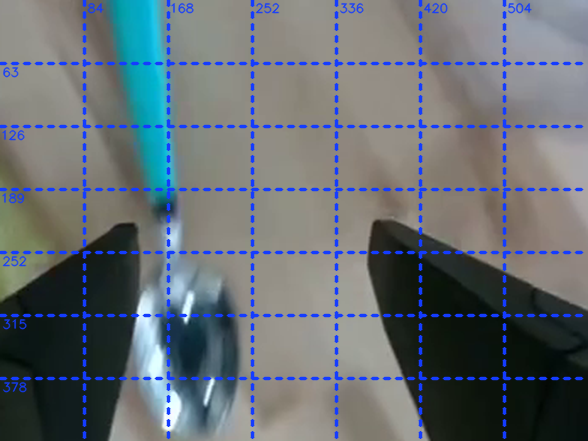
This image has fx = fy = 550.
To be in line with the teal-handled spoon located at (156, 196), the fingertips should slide 0.031 m to the left.
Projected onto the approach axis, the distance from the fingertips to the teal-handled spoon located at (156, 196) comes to 0.081 m.
